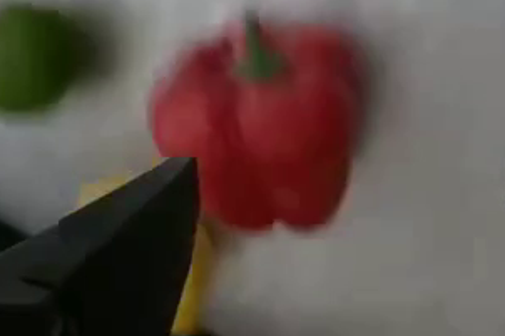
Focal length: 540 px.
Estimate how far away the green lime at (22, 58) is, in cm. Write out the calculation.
True size ≈ 4.1 cm
Edge pixels: (10, 112), (35, 6)
Size in the image = √((35 − 10)² + (112 − 6)²) = 109 px
Distance from the camera = focal length × true size ÷ size in the image = 540 × 4.1 ÷ 109 = 20.3 cm
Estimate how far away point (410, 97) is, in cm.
22.1
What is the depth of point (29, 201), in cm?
28.5
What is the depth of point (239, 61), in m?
0.17
